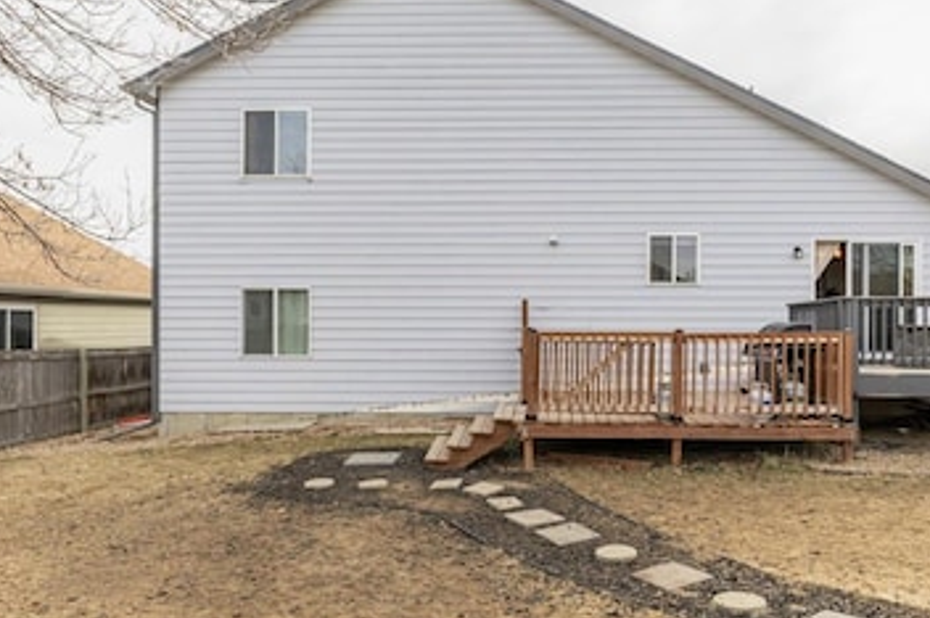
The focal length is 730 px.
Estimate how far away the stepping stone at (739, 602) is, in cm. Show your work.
Edge pixels: (712, 599), (768, 604)
True size ~ 31.9 cm
Size in pixels = sqrt((768 - 712)**2 + (604 - 599)**2) = 56 px
Depth = focal length * true size / size in pixels = 730 * 31.9 / 56 = 415.8 cm
